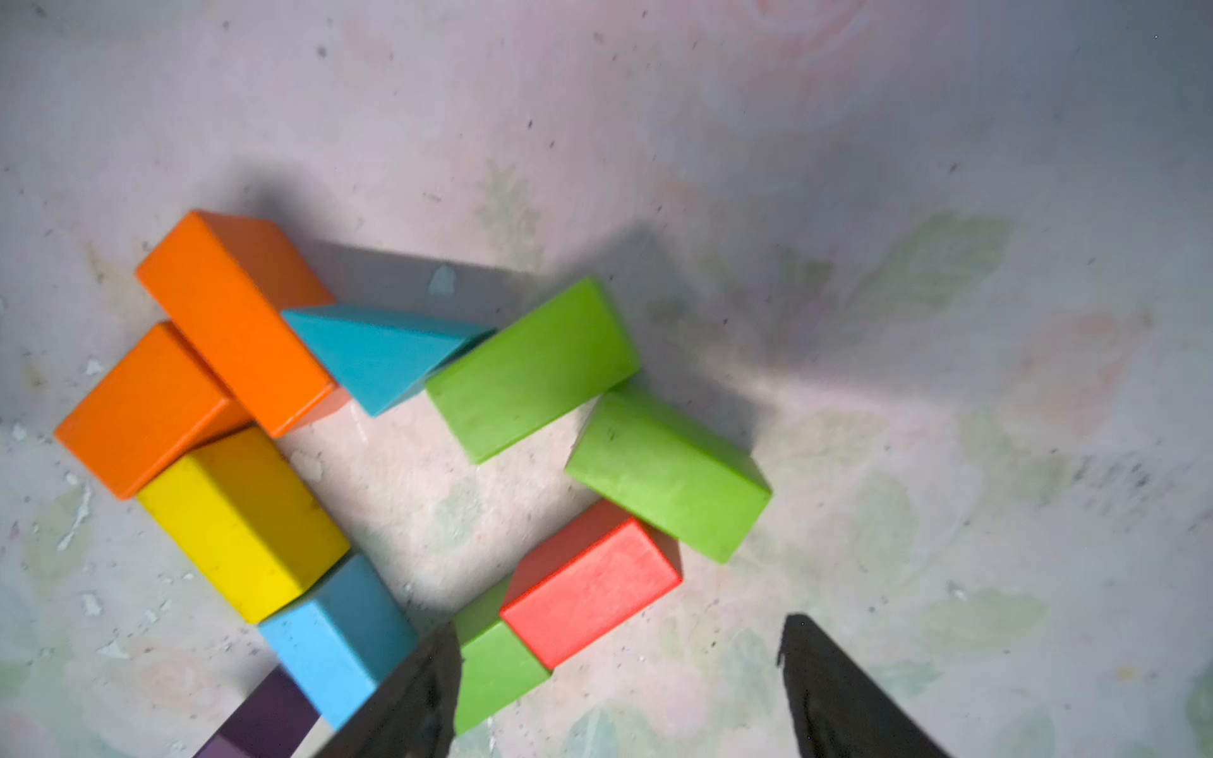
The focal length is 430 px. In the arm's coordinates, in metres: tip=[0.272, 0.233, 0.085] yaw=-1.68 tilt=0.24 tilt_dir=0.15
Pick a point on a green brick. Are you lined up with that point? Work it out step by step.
Green brick: at (532, 368)
Where the gripper would land: (620, 518)
Gap right in the picture ≈ -0.026 m
Gap up in the picture ≈ 0.047 m
Picture right, in the arm's axes = (cos(yaw), sin(yaw)) = (cos(-1.68), sin(-1.68)) = (-0.109, -0.994)
Picture up, in the arm's axes = (-sin(yaw), cos(yaw)) = (0.994, -0.109)
Move = gap right * picture right + gap up * picture up = -0.026 * (-0.109, -0.994) + 0.047 * (0.994, -0.109) = (0.050, 0.021) m
Target = tip + move = (0.272, 0.233) + (0.050, 0.021) = (0.322, 0.254) m
Length of the move = sqrt(0.050^2 + 0.021^2) = 0.054 m
Lined up (within 0.02 m)? 0.054 >= 0.02, so no
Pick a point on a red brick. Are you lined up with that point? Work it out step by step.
Red brick: at (591, 583)
Where the gripper would land: (620, 518)
Gap right in the picture ≈ -0.010 m
Gap up in the picture ≈ -0.023 m
Picture right, in the arm's axes = (cos(yaw), sin(yaw)) = (cos(-1.68), sin(-1.68)) = (-0.109, -0.994)
Picture up, in the arm's axes = (-sin(yaw), cos(yaw)) = (0.994, -0.109)
Move = gap right * picture right + gap up * picture up = -0.010 * (-0.109, -0.994) + (-0.023) * (0.994, -0.109) = (-0.022, 0.012) m
Target = tip + move = (0.272, 0.233) + (-0.022, 0.012) = (0.250, 0.245) m
Length of the move = sqrt((-0.022)^2 + 0.012^2) = 0.025 m
Lined up (within 0.02 m)? 0.025 >= 0.02, so no
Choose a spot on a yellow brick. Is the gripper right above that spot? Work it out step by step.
Yellow brick: at (242, 524)
Where the gripper would land: (620, 518)
Gap right in the picture ≈ -0.131 m
Gap up in the picture ≈ -0.006 m
Picture right, in the arm's axes = (cos(yaw), sin(yaw)) = (cos(-1.68), sin(-1.68)) = (-0.109, -0.994)
Picture up, in the arm's axes = (-sin(yaw), cos(yaw)) = (0.994, -0.109)
Move = gap right * picture right + gap up * picture up = -0.131 * (-0.109, -0.994) + (-0.006) * (0.994, -0.109) = (0.008, 0.131) m
Target = tip + move = (0.272, 0.233) + (0.008, 0.131) = (0.280, 0.364) m
Length of the move = sqrt(0.008^2 + 0.131^2) = 0.131 m
Lined up (within 0.02 m)? 0.131 >= 0.02, so no
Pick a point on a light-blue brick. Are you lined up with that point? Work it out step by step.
Light-blue brick: at (342, 637)
Where the gripper would land: (620, 518)
Gap right in the picture ≈ -0.103 m
Gap up in the picture ≈ -0.051 m
Picture right, in the arm's axes = (cos(yaw), sin(yaw)) = (cos(-1.68), sin(-1.68)) = (-0.109, -0.994)
Picture up, in the arm's axes = (-sin(yaw), cos(yaw)) = (0.994, -0.109)
Move = gap right * picture right + gap up * picture up = -0.103 * (-0.109, -0.994) + (-0.051) * (0.994, -0.109) = (-0.039, 0.108) m
Target = tip + move = (0.272, 0.233) + (-0.039, 0.108) = (0.233, 0.341) m
Length of the move = sqrt((-0.039)^2 + 0.108^2) = 0.115 m
Lined up (within 0.02 m)? 0.115 >= 0.02, so no
